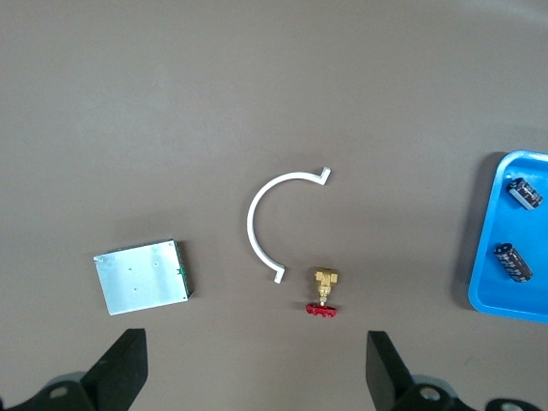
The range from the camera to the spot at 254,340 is 0.63 m.
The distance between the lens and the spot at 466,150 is 0.59 m.
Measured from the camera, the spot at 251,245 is 0.61 m away.
